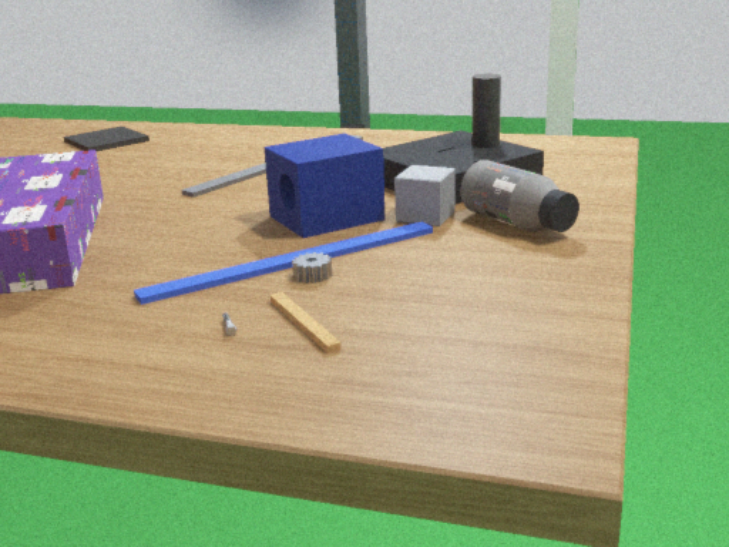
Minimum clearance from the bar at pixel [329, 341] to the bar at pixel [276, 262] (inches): 1.8 inches
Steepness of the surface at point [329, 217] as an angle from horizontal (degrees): 90 degrees
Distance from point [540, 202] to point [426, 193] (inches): 3.6 inches
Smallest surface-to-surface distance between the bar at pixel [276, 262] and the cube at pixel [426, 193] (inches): 0.2 inches
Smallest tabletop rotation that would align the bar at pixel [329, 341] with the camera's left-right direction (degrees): 62 degrees
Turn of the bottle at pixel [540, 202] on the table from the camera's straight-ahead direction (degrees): 35 degrees
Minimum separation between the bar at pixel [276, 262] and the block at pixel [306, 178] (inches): 1.3 inches
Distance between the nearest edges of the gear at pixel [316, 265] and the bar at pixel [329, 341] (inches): 1.1 inches
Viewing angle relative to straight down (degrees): 67 degrees
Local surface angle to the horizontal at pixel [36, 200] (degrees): 0 degrees
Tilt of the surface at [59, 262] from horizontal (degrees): 90 degrees
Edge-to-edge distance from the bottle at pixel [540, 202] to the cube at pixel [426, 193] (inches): 0.3 inches
